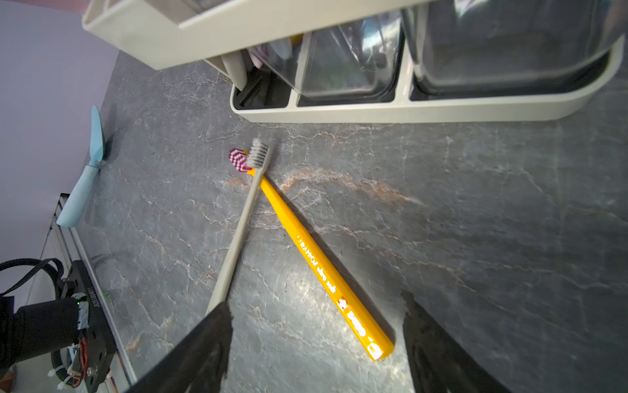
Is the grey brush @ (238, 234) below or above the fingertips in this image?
Above.
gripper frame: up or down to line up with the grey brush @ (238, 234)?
Down.
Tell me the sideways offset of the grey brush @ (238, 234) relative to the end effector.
Left by 6.6 cm.
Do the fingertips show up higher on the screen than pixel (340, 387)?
Yes.
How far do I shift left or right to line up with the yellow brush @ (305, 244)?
Left by 0.8 cm.
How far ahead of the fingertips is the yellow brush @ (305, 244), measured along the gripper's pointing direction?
5.9 cm.
